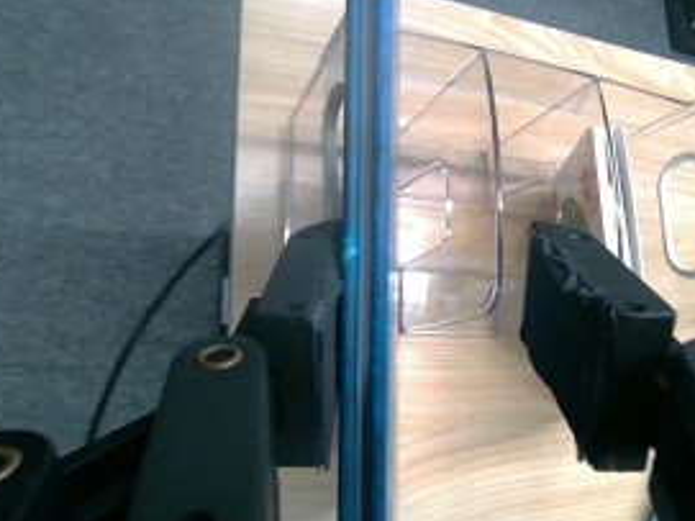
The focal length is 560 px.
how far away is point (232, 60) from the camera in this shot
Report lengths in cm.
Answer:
107.9 cm.
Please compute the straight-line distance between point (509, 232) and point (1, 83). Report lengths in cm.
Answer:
89.7 cm.
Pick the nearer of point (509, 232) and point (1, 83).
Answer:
Point (509, 232).
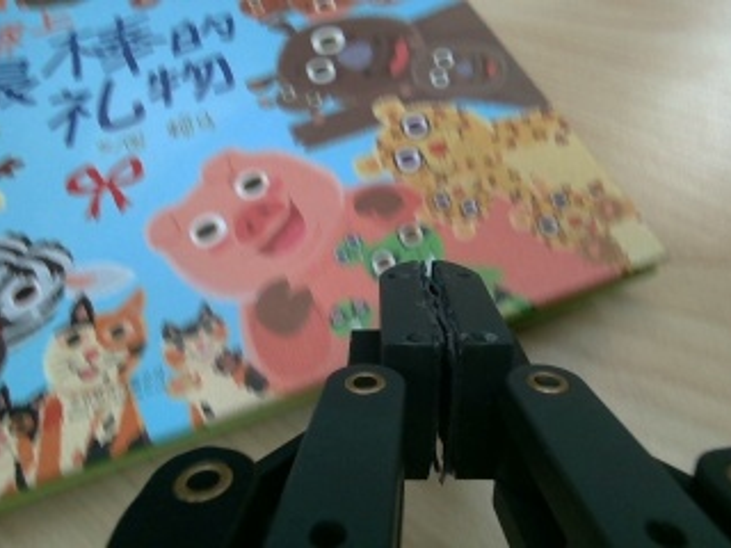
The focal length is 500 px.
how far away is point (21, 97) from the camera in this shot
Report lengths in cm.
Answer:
18.0 cm.
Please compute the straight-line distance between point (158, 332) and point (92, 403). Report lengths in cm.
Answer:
2.1 cm.
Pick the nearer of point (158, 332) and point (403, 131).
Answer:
Point (158, 332).
